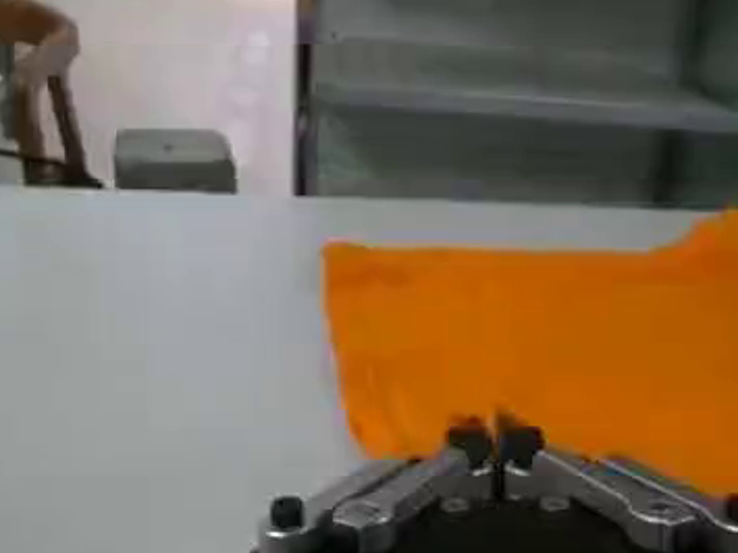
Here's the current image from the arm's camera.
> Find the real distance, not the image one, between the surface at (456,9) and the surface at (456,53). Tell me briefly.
Roughly 9.7 cm in a straight line.
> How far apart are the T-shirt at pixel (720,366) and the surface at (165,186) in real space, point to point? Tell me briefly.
Just about 133.9 cm.
